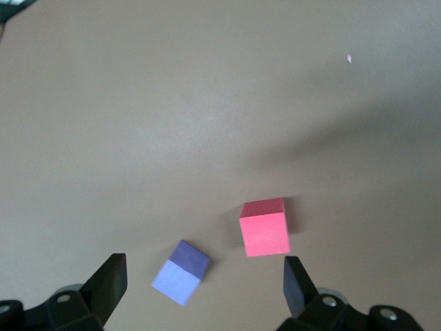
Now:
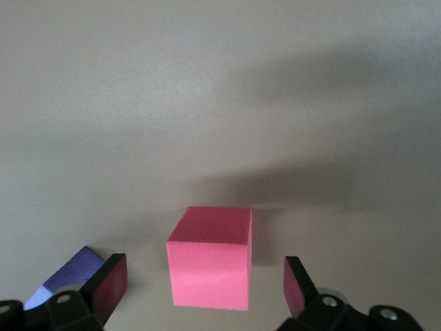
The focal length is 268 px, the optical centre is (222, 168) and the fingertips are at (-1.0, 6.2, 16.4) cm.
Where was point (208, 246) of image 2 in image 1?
[262, 217]
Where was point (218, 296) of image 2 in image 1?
[272, 246]
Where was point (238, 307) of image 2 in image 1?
[284, 251]
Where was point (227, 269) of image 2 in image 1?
[274, 228]
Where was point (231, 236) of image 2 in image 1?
[274, 210]
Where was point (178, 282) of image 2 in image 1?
[248, 241]
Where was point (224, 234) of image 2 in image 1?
[270, 210]
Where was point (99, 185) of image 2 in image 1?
[188, 198]
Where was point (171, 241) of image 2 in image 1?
[242, 217]
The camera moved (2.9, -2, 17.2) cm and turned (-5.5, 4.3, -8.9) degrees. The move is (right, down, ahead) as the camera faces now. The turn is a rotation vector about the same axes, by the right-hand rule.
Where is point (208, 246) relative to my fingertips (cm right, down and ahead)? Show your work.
In image 1: (262, 217)
Lens distortion: small
With the camera's turn undone = (262, 217) rotated by (5.5, -4.3, 8.9) degrees = (235, 195)
Shift in y = 195 - 246 = -51 px
Pixels from centre = 195 - 168 = 27 px
Depth = (focal length * move down - pixels from centre * move ahead) / shift = (268 * (-2) - 27 * 17.2) / (-51) = (-536 - 464.4) / (-51) = -1000.4 / (-51) = 19.6 cm
Right of the camera = (x - centre x) * depth / focal length = (208 - 222) * 19.6 / 268 = -1.0 cm
Down from the camera = (y - centre y) * depth / focal length = (246 - 168) * 19.6 / 268 = 5.7 cm
From the fingertips = (right, down, depth) - fingertips = (-1.0, 5.7, 19.6) - (-1.0, 6.2, 16.4) = (0.0, -0.5, 3.2) cm
Between the fingers? no
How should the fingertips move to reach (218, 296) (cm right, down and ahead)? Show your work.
In image 1: (272, 246)
Lens distortion: small
With the camera's turn undone = (272, 246) rotated by (5.5, -4.3, 8.9) degrees = (240, 223)
Shift in y = 223 - 296 = -73 px
Pixels from centre = 223 - 168 = 55 px
Depth = (focal length * move down - pixels from centre * move ahead) / shift = (268 * (-2) - 55 * 17.2) / (-73) = (-536 - 946) / (-73) = -1482 / (-73) = 20.3 cm
Right of the camera = (x - centre x) * depth / focal length = (218 - 222) * 20.3 / 268 = -0.3 cm
Down from the camera = (y - centre y) * depth / focal length = (296 - 168) * 20.3 / 268 = 9.7 cm
From the fingertips = (right, down, depth) - fingertips = (-0.3, 9.7, 20.3) - (-1.0, 6.2, 16.4) = (0.7, 3.5, 3.9) cm
Between the fingers? no
